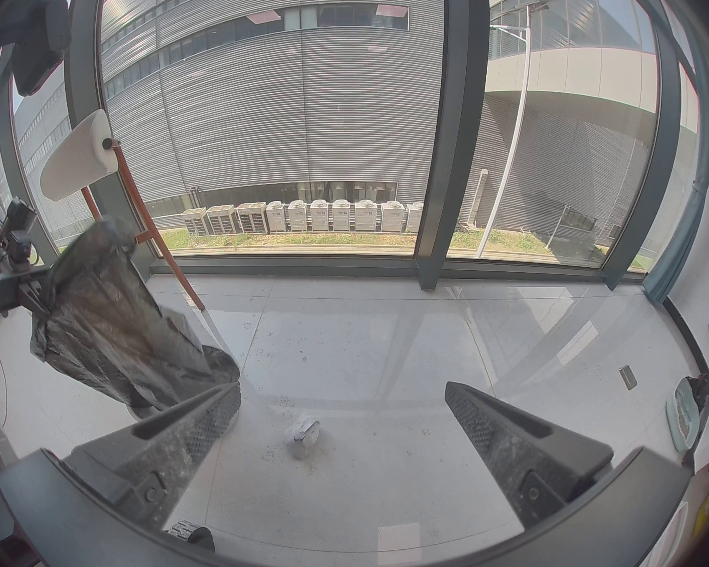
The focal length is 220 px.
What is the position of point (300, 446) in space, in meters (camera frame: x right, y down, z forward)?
(-0.124, 0.386, 0.429)

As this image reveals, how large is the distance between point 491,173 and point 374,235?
1.839ft

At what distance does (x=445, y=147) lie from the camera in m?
0.61

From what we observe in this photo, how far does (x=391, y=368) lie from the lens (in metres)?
0.65

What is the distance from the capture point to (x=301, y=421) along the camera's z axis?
48.1 centimetres

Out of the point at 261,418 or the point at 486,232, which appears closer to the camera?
the point at 261,418

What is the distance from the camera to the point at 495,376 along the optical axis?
623mm

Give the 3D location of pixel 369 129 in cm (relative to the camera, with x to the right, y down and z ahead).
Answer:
(5.6, -53.9, 66.4)

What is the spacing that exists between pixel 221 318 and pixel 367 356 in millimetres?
579

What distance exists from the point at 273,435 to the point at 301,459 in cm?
10.0

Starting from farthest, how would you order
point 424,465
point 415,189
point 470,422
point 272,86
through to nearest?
point 415,189, point 272,86, point 424,465, point 470,422

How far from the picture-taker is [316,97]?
587mm

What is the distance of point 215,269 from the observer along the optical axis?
950mm

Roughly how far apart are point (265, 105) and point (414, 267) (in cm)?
88.1

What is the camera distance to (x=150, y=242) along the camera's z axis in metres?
0.91

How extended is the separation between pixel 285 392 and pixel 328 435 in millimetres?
176

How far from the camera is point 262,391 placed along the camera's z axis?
57.5 cm

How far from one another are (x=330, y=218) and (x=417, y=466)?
911mm

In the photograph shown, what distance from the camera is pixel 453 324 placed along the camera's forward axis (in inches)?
31.03

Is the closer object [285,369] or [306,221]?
[285,369]

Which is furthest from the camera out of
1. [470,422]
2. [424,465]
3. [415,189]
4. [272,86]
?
[415,189]

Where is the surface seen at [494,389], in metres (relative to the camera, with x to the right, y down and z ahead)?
(0.450, 0.338, 0.588)

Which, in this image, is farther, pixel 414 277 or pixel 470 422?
pixel 414 277
